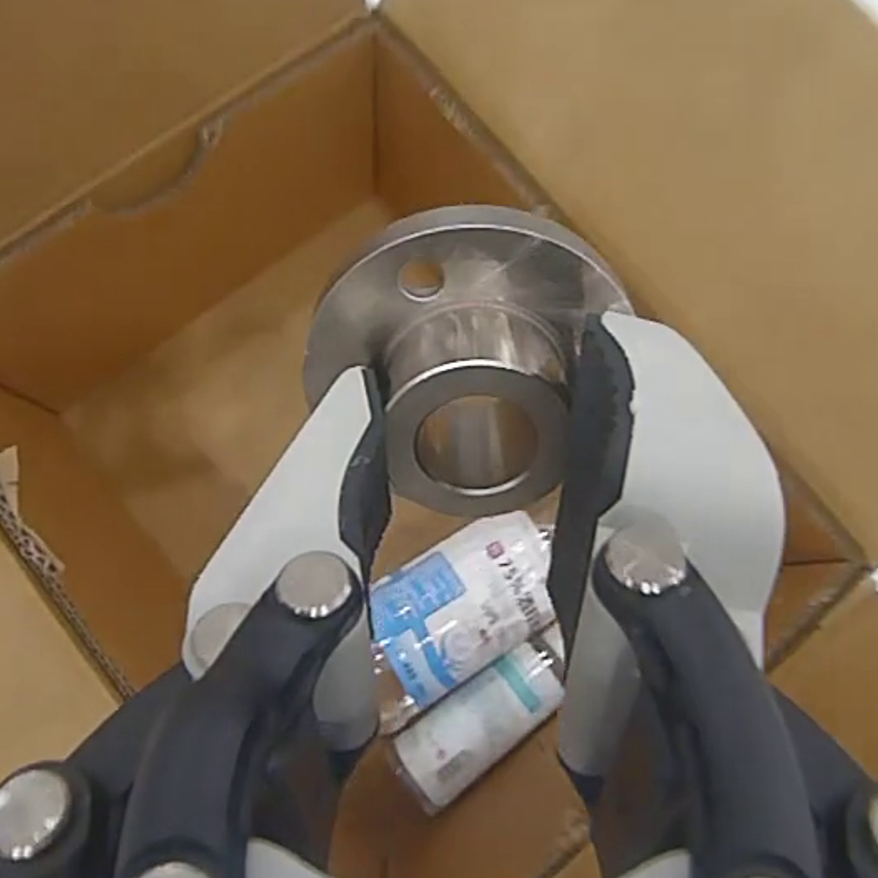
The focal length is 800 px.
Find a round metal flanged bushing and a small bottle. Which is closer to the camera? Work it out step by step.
Round metal flanged bushing: at (469, 305), depth: about 12.2 cm
Small bottle: at (469, 597), depth: about 36.6 cm
Compare the depths: 12.2 < 36.6
Closer to the camera: round metal flanged bushing
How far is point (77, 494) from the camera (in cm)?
36.6
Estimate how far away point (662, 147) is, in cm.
28.8
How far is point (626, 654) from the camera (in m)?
0.079
